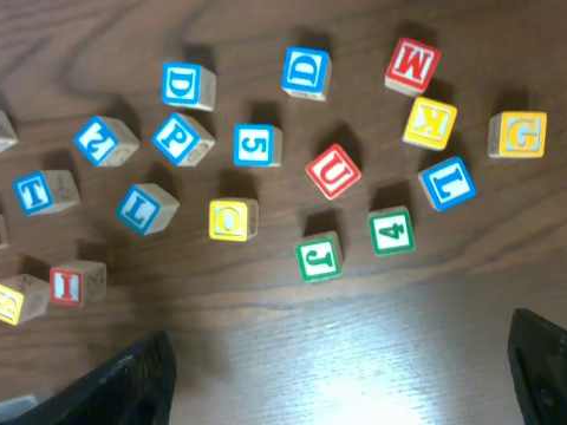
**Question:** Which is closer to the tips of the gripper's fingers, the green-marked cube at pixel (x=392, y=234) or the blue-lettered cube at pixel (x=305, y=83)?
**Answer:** the green-marked cube

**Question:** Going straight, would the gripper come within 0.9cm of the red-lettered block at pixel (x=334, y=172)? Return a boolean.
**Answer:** false

